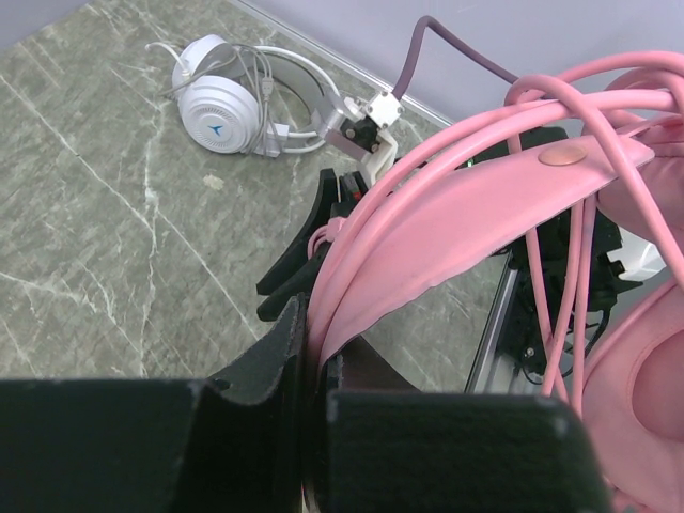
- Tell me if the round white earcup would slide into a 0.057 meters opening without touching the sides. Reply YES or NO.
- NO
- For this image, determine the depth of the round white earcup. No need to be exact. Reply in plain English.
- It's 0.47 meters away.
